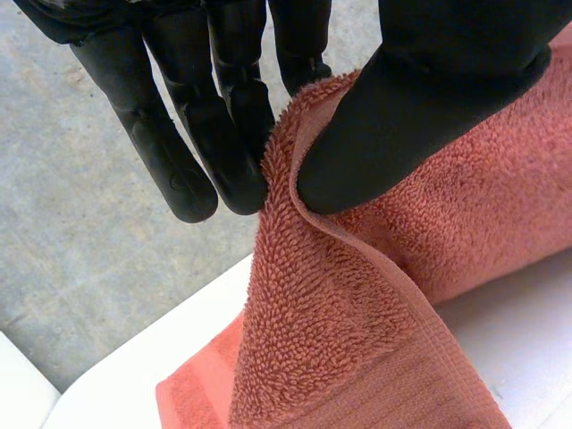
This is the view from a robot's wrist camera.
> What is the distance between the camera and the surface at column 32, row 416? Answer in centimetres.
48.9cm
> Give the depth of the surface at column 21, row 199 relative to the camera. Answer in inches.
21.7in
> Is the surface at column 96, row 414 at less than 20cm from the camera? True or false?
False
